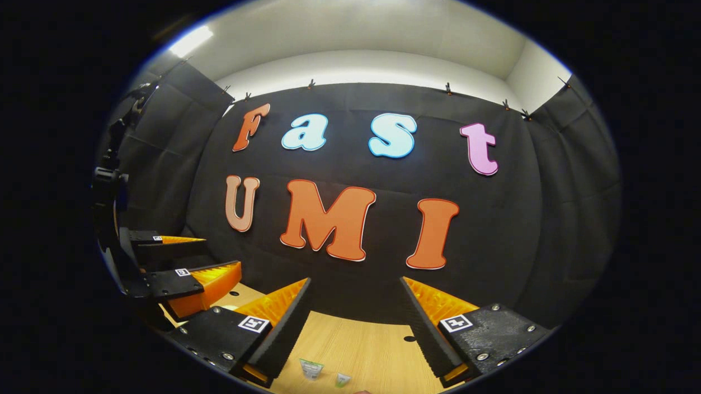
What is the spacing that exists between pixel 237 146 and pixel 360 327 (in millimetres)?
1266

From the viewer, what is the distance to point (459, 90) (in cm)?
68.0

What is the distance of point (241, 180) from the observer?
0.805 m

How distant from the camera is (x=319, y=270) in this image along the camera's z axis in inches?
26.45

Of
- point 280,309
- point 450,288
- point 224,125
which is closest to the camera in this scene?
point 280,309

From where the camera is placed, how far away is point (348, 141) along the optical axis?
2.356ft

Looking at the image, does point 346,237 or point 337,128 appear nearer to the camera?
point 346,237

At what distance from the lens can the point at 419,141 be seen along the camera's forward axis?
2.139 feet

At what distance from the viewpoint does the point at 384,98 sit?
729 mm

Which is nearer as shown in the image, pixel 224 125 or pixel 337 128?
pixel 337 128

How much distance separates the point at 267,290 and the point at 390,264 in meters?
0.637

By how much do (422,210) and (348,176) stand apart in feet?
1.032

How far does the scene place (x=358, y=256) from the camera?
2.098 ft

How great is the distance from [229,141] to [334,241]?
38.12 inches

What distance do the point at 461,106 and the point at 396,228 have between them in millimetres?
737

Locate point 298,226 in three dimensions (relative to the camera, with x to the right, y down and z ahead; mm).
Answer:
(-210, 132, 694)

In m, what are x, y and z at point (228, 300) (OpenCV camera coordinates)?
(-0.598, 0.560, 0.567)

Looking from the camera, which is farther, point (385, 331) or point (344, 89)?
point (344, 89)

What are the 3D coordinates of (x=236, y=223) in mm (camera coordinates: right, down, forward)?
(-581, 148, 774)

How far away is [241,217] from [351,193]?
0.568m

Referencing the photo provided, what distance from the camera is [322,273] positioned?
2.196ft

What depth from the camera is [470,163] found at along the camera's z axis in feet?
1.958

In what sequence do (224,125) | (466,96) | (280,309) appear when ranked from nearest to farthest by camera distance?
1. (280,309)
2. (466,96)
3. (224,125)
